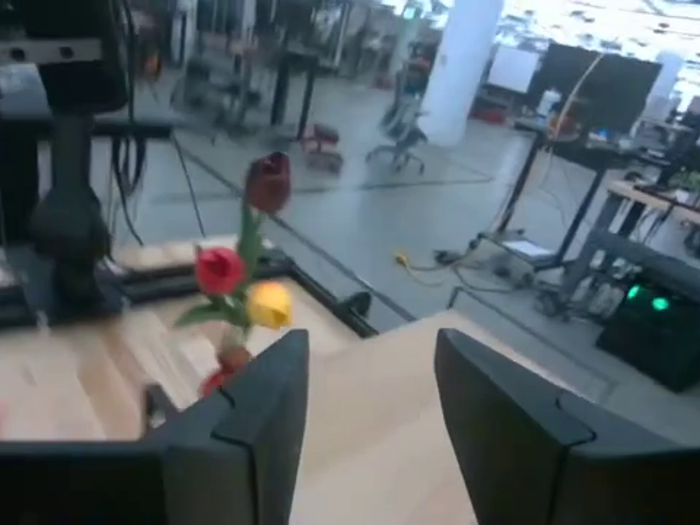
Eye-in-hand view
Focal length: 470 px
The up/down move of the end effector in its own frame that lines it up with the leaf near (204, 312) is 4.5 inches down.
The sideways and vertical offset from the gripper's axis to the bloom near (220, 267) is 3.3 inches to the left and 2.3 inches down.
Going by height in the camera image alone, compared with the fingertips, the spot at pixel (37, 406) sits lower.
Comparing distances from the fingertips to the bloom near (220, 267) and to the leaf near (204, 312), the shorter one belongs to the bloom.
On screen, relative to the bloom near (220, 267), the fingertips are lower.
